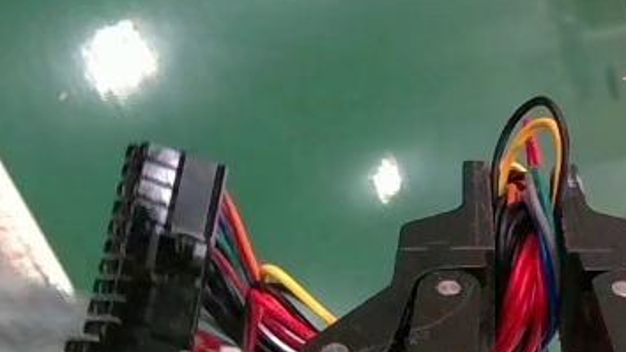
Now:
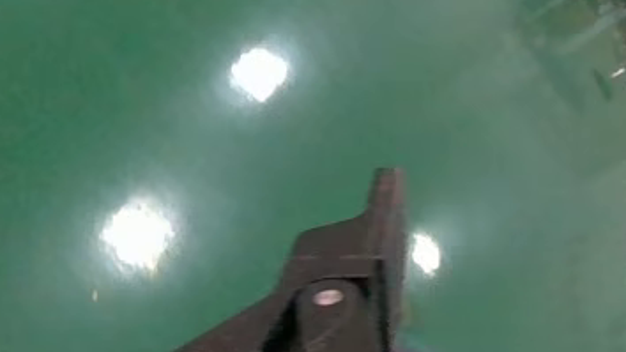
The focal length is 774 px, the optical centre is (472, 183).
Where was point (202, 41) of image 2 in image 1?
out of view
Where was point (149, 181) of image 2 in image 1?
[153, 7]
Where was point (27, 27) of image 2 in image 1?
out of view
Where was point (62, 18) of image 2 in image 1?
out of view
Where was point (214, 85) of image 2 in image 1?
out of view
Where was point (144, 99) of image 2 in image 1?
out of view
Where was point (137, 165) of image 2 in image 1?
out of view
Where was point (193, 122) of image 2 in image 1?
out of view
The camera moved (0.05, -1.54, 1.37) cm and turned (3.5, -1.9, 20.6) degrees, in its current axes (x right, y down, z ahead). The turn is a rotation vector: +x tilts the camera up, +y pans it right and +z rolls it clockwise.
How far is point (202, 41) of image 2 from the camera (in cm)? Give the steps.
Match in image 1: out of view, so can't triangulate
Estimated depth ≈ 195.1 cm
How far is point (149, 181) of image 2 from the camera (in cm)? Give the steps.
Match in image 1: (153, 7)
Lens distortion: small
Corrected for the turn = (153, 7) rotated by (-3.5, 1.9, -20.6) degrees = (152, 173)
Disparity in y = 173 - 181 = -8 px, too small to triangulate
Estimated depth ≈ 158.7 cm
